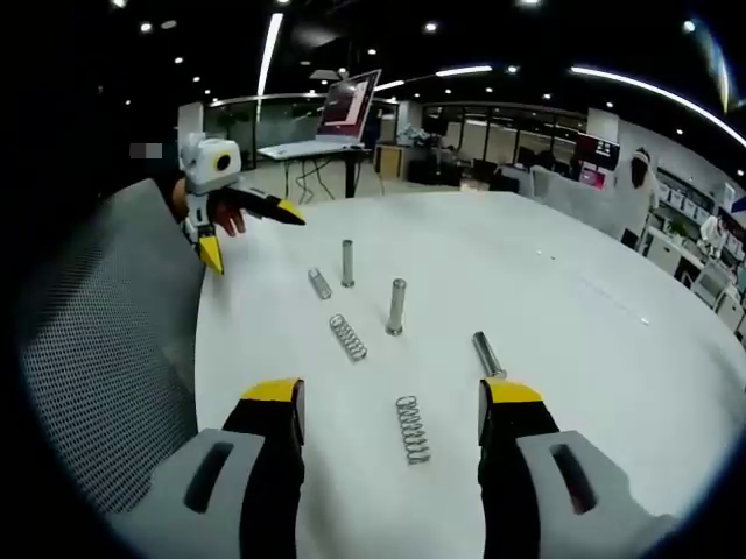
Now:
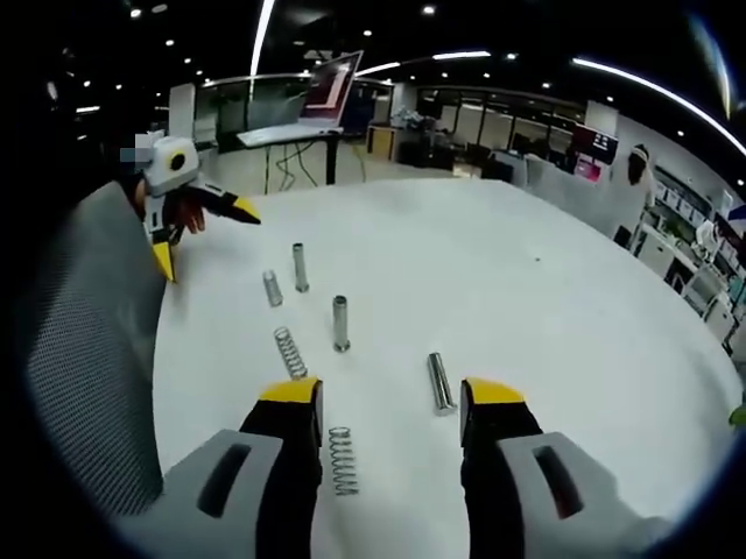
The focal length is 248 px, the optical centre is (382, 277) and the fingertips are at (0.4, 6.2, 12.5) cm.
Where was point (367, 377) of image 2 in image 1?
[421, 355]
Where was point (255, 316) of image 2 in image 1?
[304, 308]
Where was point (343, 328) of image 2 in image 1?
[399, 312]
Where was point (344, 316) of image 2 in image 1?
[401, 299]
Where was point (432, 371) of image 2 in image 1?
[479, 348]
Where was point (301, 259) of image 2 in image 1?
[349, 255]
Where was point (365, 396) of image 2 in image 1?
[422, 371]
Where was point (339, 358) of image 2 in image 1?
[393, 340]
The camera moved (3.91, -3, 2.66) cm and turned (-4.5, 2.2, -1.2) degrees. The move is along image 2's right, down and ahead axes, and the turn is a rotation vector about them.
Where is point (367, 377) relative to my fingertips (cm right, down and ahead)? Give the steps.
In image 1: (421, 355)
Lens distortion: small
With the camera's turn undone = (421, 355) rotated by (4.5, -2.2, 1.2) degrees = (409, 334)
Shift in y = 334 - 377 = -43 px
Pixels from centre = 334 - 277 = 57 px
Depth = (focal length * move down - pixels from centre * move ahead) / shift = (248 * (-3) - 57 * 2.66) / (-43) = (-744 - 151.62) / (-43) = -895.62 / (-43) = 20.8 cm
Right of the camera ≈ -1.3 cm
Down from the camera ≈ 9.0 cm
From the fingertips = (right, down, depth) - fingertips = (-1.3, 9.0, 20.8) - (0.4, 6.2, 12.5) = (-1.7, 2.8, 8.3) cm
If I closed now, would that point be between the fingertips? no
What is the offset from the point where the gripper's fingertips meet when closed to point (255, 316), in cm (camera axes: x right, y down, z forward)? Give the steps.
In image 1: (304, 308)
Lens distortion: too large to triangulate
Depth ≈ 24.1 cm
Right of the camera ≈ -13.7 cm
Down from the camera ≈ 4.3 cm
From the fingertips = (right, down, depth) - fingertips = (-13.7, 4.3, 24.1) - (0.4, 6.2, 12.5) = (-14.1, -1.9, 11.6) cm
If I closed now, would that point be between the fingertips? no
